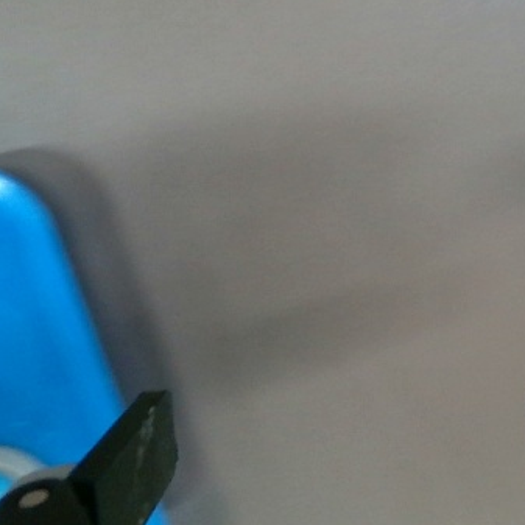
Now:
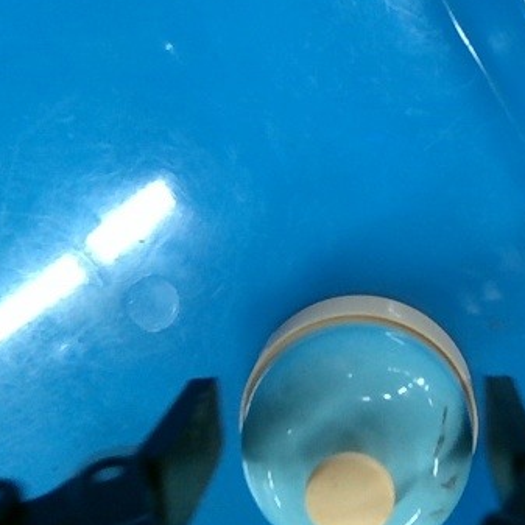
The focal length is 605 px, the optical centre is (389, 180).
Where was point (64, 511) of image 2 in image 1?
on the gripper
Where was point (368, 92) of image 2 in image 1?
[25, 362]
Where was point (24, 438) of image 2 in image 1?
out of view
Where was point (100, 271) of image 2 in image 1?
out of view
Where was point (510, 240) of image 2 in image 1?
[84, 443]
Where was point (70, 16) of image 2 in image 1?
out of view
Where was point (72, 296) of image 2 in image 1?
out of view
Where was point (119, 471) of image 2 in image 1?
on the gripper
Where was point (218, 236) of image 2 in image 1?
out of view
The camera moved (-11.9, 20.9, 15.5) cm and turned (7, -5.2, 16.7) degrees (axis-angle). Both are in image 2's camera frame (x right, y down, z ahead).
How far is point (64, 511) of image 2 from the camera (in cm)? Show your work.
Match in image 1: it moves with the camera, so can't triangulate
Depth by eye ≈ 10.5 cm
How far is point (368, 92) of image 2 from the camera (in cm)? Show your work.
Match in image 1: (25, 362)
Lens distortion: small
With the camera's turn undone = (25, 362) rotated by (-7, 5.2, -16.7) degrees = (156, 527)
Parallax in y = 527 - 92 = 435 px
Pixels from centre = 527 - 180 = 347 px
Depth = (focal length · move down - pixels from centre · move ahead) / parallax = (605 · 20.9 - 347 · 15.5) / 435 = (12644.5 - 5378.5) / 435 = 7266 / 435 = 16.7 cm
